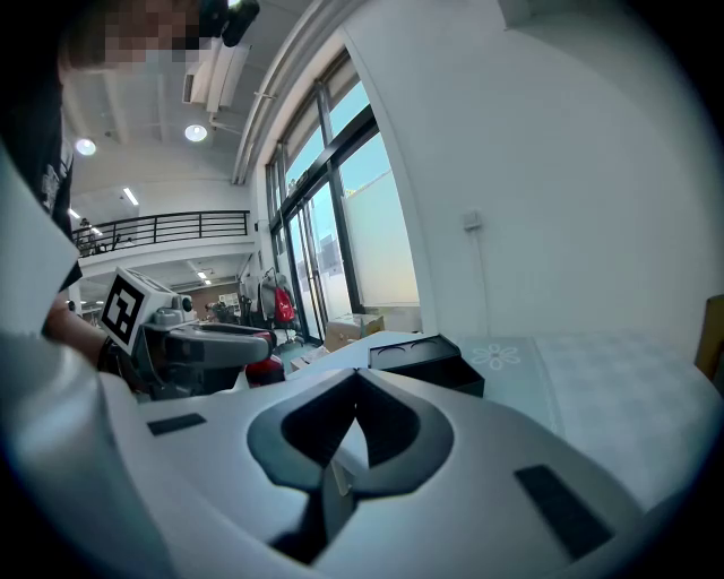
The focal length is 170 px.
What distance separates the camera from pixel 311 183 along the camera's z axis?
220.0 centimetres

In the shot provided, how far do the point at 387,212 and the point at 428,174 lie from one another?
2.205 ft

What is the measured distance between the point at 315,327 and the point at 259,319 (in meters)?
1.441

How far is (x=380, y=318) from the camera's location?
1446mm

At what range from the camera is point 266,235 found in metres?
3.686

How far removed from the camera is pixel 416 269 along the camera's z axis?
1001 millimetres

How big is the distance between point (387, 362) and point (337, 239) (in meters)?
1.807

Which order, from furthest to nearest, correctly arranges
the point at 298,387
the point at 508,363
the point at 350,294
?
the point at 350,294 > the point at 508,363 > the point at 298,387

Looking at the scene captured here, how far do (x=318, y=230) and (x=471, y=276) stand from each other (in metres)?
2.088

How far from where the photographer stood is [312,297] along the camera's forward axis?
104.80 inches

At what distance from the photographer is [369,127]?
4.457ft

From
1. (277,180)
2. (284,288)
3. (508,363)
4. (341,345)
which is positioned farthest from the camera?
(277,180)

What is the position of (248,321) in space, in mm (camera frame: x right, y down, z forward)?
(-2695, 851, 3599)

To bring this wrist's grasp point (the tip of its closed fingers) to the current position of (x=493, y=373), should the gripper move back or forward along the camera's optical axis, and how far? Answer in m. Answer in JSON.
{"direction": "forward", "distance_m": 0.245}

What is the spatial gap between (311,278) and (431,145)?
89.44 inches

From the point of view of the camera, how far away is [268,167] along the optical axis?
3.616 metres

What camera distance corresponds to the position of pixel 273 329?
2848mm

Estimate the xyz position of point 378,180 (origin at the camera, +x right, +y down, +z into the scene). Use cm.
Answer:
(16.5, -103.1, 150.6)

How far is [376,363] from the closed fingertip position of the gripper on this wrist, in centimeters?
37.1

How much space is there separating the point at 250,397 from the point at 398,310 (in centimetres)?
186.6

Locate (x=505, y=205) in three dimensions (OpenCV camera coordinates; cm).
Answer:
(66.6, -37.6, 61.0)

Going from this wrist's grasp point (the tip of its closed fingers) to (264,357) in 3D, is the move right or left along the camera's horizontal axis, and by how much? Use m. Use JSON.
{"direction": "left", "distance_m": 0.087}

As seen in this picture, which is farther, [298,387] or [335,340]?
[335,340]

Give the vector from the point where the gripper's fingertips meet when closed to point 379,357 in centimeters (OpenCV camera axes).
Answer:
(5.9, 15.6, 36.6)

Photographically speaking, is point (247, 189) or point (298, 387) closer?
point (298, 387)

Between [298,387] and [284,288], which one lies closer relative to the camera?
[298,387]

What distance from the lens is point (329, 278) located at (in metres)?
2.310
